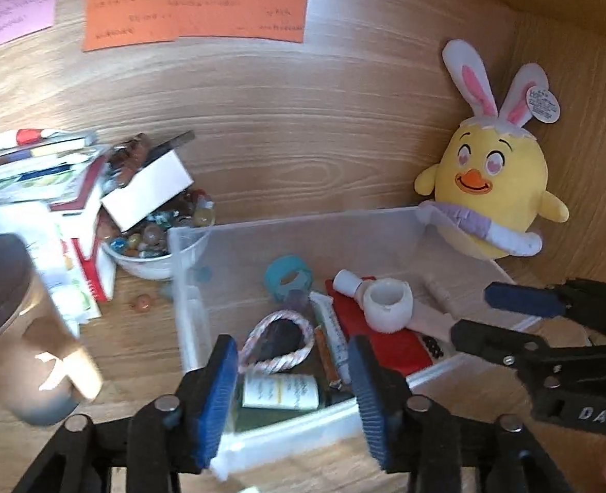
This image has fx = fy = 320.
Give me the range from the camera to point [62, 346]. Answer in a sentence.
Answer: From the lens, point [62, 346] is about 116 mm away.
Which of these two is further from the camera: point [415, 460], point [360, 289]? Answer in a sentence.
Answer: Between point [360, 289] and point [415, 460], the one that lies farther from the camera is point [360, 289].
Is point [57, 146] at a shallower depth than point [499, 324]? Answer yes or no.
Answer: yes
distance camera point [157, 84]
Answer in a sentence.
Answer: The image puts point [157, 84] at a depth of 242 mm.
Determine the distance from point [415, 460] to point [157, 84]. Answer in a sentence.
Answer: The actual distance between point [415, 460] and point [157, 84] is close to 314 mm.
Give me the direct distance from point [62, 346] to point [360, 289]. Answer in a sentence.
Answer: distance from point [62, 346] to point [360, 289] is roughly 225 mm
Compute the depth of point [176, 434] in camera coordinates. Answer in a sentence.
Answer: Measured from the camera, point [176, 434] is 67 mm away.
Compute the norm of the vector from point [57, 146] to point [176, 434]. Answer in a sentence.
Answer: distance from point [57, 146] to point [176, 434] is roughly 245 mm
